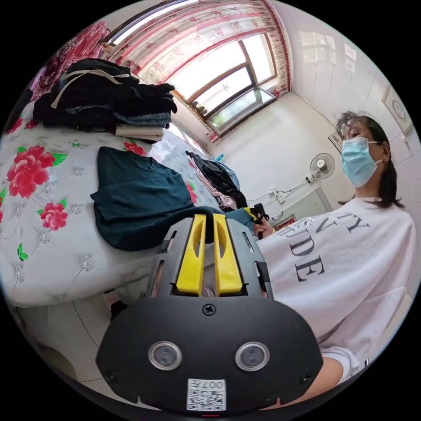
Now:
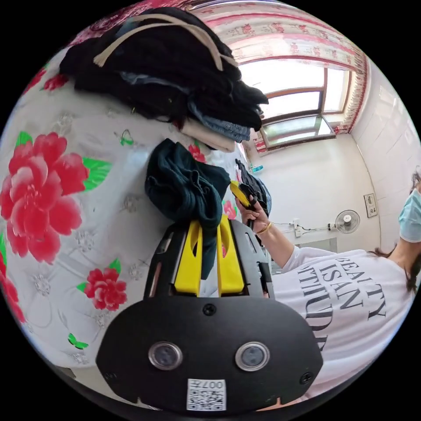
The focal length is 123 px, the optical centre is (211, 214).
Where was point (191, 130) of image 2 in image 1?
[122, 130]
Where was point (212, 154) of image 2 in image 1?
[153, 147]
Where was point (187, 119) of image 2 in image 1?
[118, 125]
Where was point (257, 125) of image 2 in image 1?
[173, 108]
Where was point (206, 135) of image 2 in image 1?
[135, 131]
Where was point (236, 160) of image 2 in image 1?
[187, 152]
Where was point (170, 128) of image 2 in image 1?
[106, 135]
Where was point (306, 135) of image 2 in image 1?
[251, 110]
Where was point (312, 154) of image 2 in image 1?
[263, 124]
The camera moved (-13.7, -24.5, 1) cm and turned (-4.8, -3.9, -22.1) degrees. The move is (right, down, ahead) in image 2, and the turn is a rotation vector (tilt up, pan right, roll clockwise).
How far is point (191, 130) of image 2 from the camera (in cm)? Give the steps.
In image 1: (122, 130)
Lens distortion: too large to triangulate
Depth ≈ 38.5 cm
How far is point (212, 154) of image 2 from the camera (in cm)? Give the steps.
In image 1: (153, 147)
Lens distortion: too large to triangulate
Depth ≈ 60.4 cm
